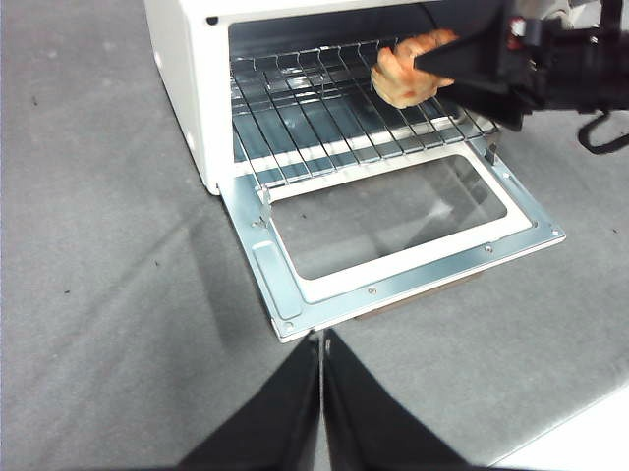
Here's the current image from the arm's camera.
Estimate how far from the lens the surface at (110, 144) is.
around 18.0 in
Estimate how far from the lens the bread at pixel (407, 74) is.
around 15.3 in
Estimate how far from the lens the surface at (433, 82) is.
around 15.8 in
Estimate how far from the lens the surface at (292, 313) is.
around 13.2 in
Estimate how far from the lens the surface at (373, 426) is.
around 2.9 in
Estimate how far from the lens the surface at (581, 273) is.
around 17.8 in
